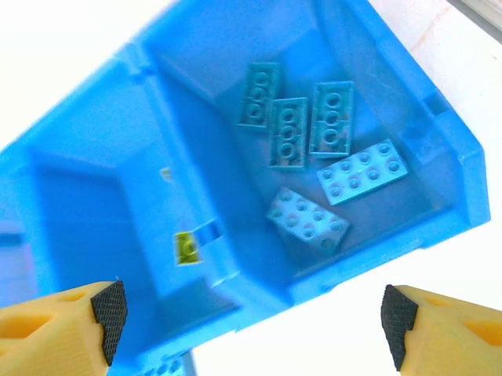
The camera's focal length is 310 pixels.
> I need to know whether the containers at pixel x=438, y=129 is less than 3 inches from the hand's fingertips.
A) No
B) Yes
A
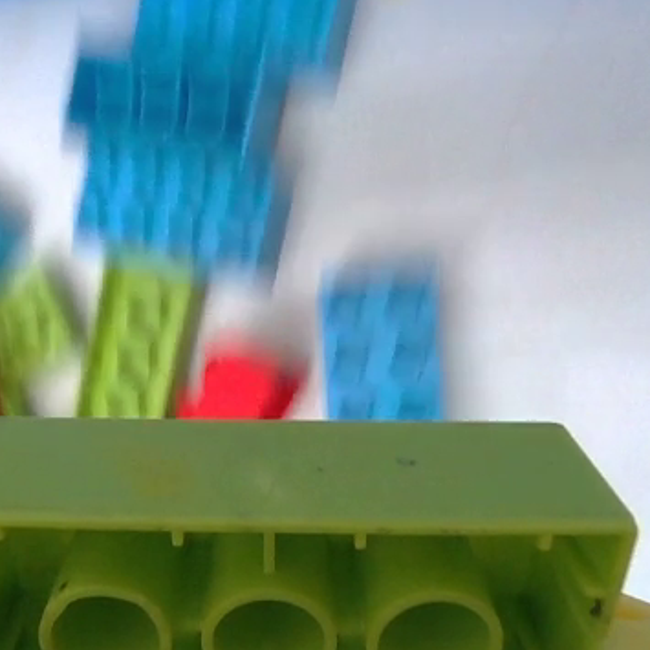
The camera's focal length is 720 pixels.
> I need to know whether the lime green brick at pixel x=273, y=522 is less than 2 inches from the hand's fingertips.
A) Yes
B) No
A
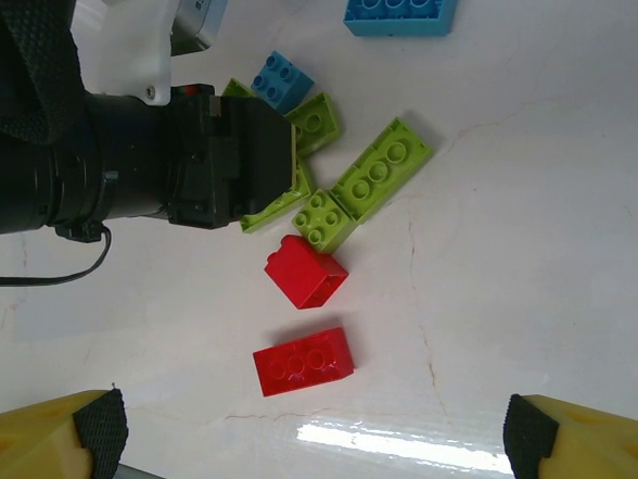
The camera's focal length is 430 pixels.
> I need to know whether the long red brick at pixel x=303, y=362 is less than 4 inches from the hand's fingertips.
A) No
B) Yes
A
